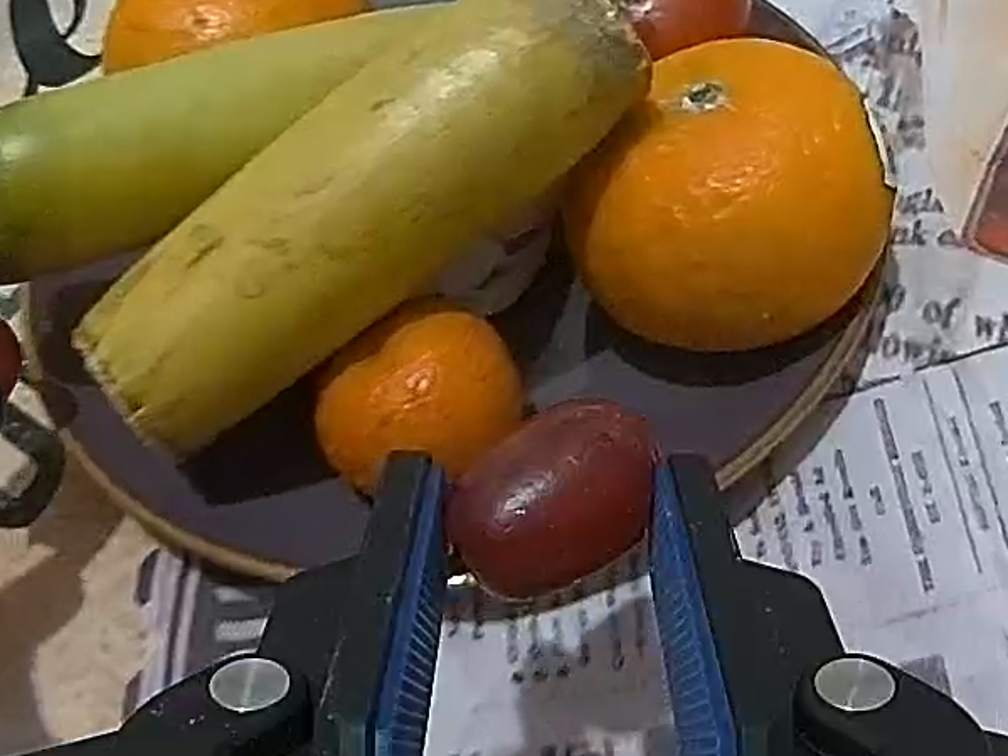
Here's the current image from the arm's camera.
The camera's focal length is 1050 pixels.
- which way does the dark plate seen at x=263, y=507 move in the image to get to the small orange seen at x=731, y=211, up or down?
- up
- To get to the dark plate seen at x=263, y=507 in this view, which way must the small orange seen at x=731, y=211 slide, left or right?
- left
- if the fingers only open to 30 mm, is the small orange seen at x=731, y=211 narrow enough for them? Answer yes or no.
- no
